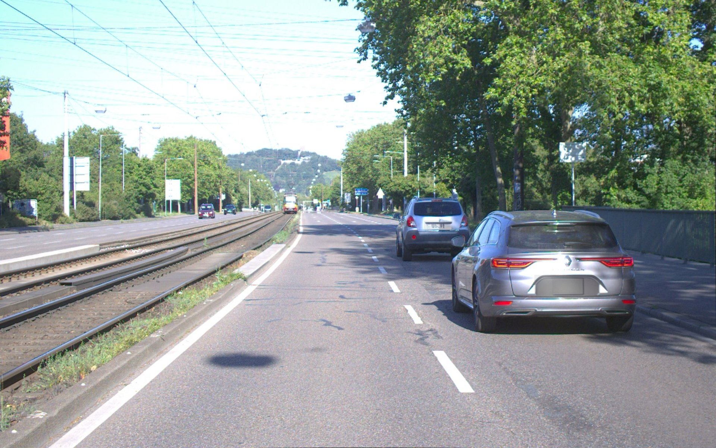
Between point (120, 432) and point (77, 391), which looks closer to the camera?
point (120, 432)

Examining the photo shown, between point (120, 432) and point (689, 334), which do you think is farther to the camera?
point (689, 334)

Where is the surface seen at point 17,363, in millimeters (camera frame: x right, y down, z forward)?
(-3627, 1531, 13702)

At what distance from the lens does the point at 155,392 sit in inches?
404

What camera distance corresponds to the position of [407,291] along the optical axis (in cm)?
2242

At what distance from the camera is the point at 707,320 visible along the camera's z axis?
15924 mm

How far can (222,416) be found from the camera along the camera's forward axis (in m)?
9.17

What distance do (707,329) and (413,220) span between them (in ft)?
68.7

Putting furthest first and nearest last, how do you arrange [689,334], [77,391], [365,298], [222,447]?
[365,298], [689,334], [77,391], [222,447]

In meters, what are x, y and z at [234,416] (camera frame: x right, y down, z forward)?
(-0.88, 1.41, 9.23)

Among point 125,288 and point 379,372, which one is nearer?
point 379,372

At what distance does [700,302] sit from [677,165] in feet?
99.2

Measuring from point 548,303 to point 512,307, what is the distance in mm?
390

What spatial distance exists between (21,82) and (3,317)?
49925 millimetres

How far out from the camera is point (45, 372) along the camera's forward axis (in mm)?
12545

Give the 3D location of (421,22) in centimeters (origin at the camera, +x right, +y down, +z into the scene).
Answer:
(244, -722, 4724)

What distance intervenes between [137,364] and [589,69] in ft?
108

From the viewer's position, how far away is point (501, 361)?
12.5 m

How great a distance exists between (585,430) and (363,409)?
1717 millimetres

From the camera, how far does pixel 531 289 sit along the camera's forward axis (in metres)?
13.7

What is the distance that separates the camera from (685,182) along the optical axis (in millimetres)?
47358

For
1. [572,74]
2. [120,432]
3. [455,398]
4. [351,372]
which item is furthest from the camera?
[572,74]

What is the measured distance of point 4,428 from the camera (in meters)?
8.70
